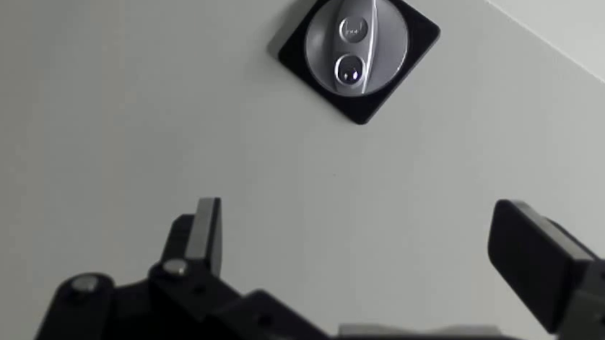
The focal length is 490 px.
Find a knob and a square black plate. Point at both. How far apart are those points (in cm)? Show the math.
Knob: at (357, 42), depth ≈ 37.3 cm
Square black plate: at (362, 109), depth ≈ 38.8 cm
Offset in the image plane ≈ 4.9 cm
Depth offset = 38.8 - 37.3 = 1.5 cm
Total distance = sqrt(offset in the image plane^2 + depth offset^2) = sqrt(4.9^2 + 1.5^2) = 5.1 cm
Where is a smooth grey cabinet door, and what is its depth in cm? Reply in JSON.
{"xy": [90, 112], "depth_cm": 46.1}
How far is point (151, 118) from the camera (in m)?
0.444
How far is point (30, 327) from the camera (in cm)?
49.0
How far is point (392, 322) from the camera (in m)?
0.388
